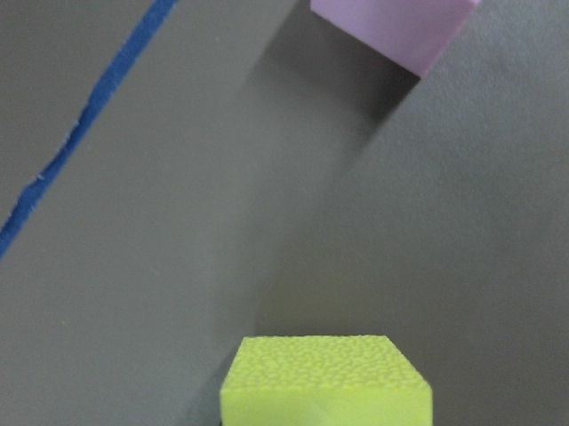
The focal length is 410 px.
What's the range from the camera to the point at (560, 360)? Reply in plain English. The z-distance from the camera to the point at (560, 360) is 18 cm.
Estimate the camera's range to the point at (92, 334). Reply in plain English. Seen from the camera, the point at (92, 334) lies at a depth of 19 cm.
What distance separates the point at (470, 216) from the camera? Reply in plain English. The distance from the camera to the point at (470, 216) comes out to 19 cm.
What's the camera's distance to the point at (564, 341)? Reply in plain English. The z-distance from the camera to the point at (564, 341) is 18 cm.
